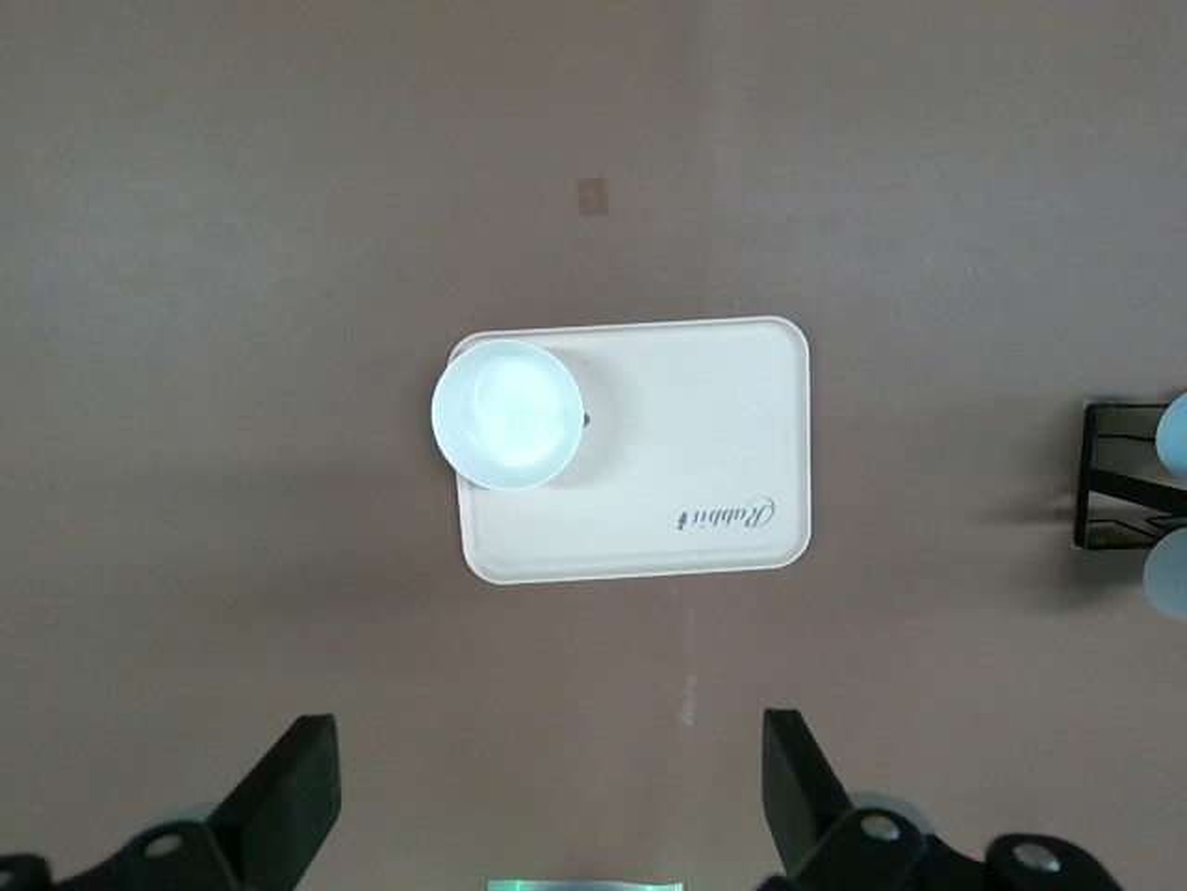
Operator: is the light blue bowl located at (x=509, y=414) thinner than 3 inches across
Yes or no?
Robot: No.
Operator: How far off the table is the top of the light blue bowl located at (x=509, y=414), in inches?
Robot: 1.8
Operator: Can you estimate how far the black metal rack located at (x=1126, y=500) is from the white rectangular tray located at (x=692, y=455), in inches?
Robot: 13.8
